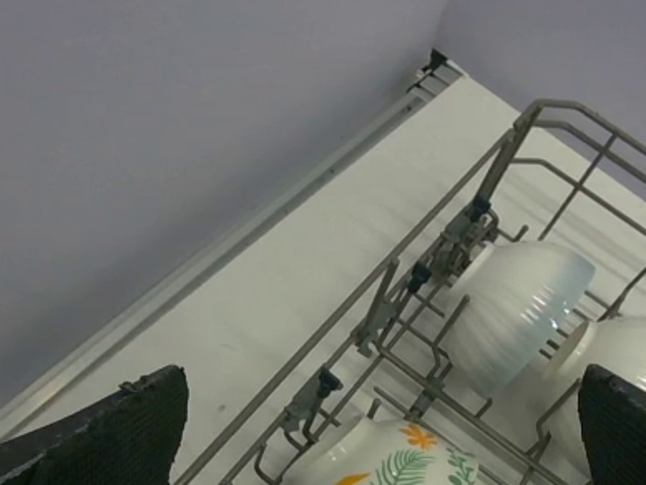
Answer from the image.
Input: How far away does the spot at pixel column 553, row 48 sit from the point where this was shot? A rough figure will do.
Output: About 25 inches.
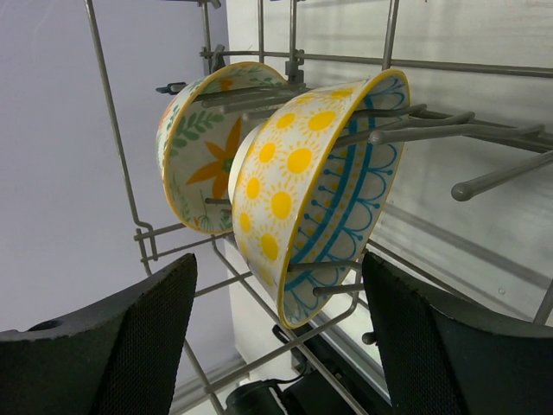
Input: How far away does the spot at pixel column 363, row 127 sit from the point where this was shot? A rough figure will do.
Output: About 6 inches.
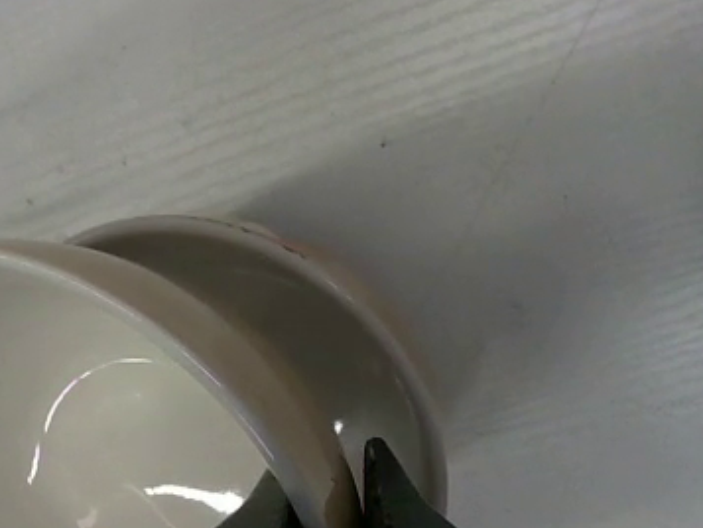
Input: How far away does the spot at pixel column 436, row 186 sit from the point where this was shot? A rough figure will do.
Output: About 8 inches.
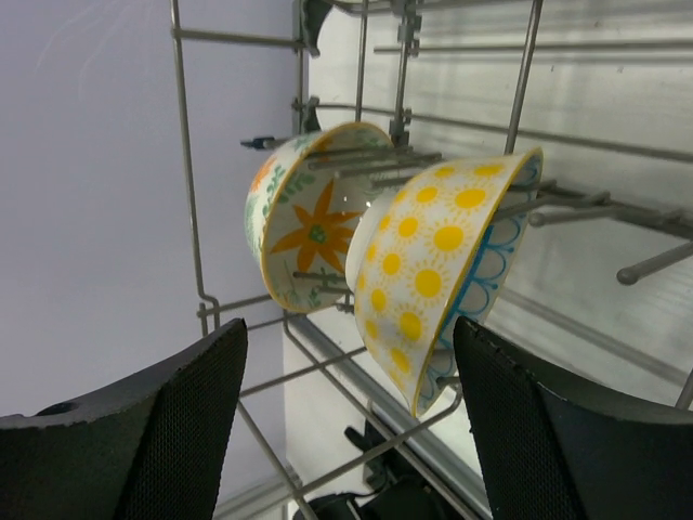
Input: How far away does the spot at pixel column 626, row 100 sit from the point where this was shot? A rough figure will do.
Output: About 7 inches.
